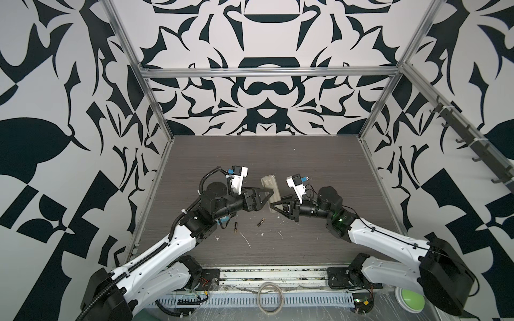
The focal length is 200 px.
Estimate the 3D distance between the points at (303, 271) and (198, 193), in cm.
53.2
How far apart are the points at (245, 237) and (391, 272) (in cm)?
51.7
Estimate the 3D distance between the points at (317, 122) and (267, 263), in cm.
81.4
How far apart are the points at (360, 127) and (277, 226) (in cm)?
80.5
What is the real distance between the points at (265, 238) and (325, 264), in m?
0.25
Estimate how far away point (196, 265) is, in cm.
67.0
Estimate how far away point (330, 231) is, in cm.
62.6
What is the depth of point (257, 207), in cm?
61.1
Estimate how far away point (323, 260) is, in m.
0.80
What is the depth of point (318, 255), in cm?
80.9
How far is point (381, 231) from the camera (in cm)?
53.2
